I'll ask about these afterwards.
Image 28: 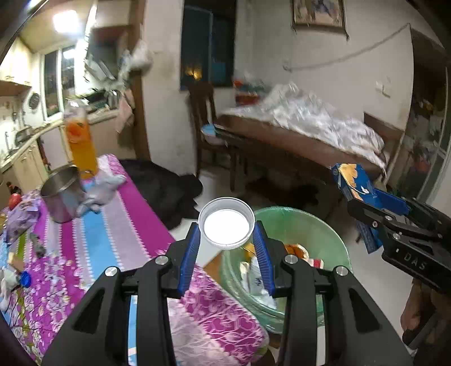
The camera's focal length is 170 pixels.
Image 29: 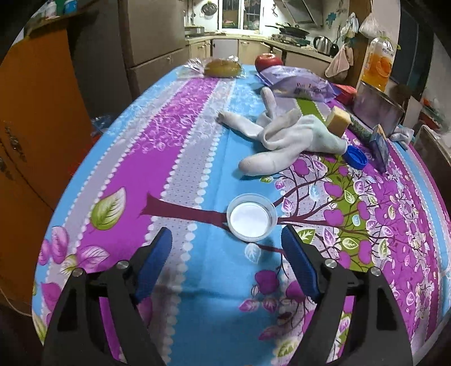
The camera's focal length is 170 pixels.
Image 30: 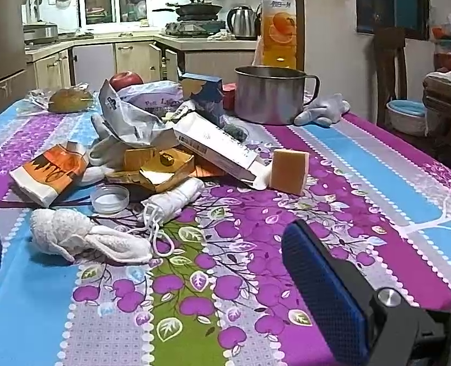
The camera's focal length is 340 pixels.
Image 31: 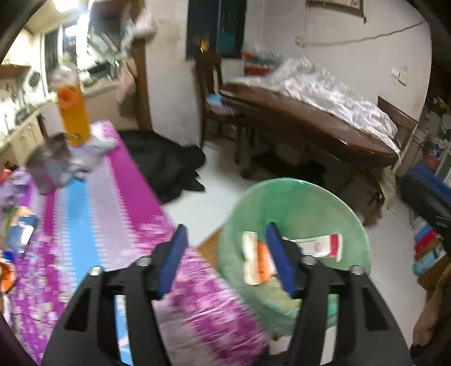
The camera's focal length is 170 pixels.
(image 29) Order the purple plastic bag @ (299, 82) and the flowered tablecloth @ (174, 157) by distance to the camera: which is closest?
the flowered tablecloth

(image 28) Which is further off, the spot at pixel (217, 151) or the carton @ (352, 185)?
the spot at pixel (217, 151)

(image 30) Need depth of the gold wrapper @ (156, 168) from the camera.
320 mm

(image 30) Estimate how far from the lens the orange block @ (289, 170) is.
373 mm

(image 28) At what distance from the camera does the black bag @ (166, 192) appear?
1326 mm

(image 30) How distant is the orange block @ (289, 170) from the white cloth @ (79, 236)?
231 mm

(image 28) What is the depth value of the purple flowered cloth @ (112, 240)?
271 mm

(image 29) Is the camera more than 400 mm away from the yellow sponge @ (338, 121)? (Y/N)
N

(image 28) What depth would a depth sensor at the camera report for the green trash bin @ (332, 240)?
309 mm

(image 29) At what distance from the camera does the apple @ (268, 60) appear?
357 mm

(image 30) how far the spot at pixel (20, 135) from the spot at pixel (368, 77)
1824 mm

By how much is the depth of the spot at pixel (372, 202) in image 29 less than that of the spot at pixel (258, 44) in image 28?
1398 mm

